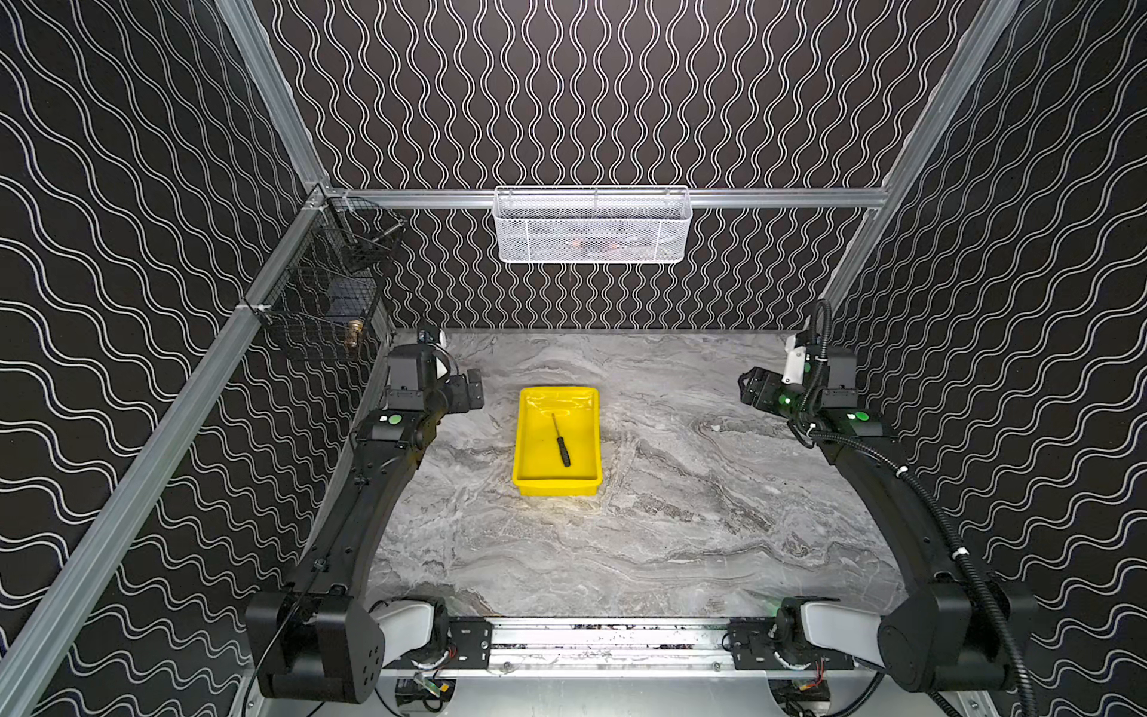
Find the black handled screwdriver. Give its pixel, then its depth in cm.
(566, 460), 96.5 cm
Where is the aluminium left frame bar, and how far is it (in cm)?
(131, 474), 53.3 cm
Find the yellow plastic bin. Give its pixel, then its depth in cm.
(539, 469), 95.9 cm
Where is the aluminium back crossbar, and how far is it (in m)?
(371, 198), 0.938 m
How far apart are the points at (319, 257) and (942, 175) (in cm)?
124.0
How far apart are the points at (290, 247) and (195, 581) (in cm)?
56.3
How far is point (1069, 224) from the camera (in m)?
0.592
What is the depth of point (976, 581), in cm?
41.1
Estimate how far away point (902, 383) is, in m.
0.912
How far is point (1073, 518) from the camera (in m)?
0.586
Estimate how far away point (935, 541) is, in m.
0.442
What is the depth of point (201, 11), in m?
0.656
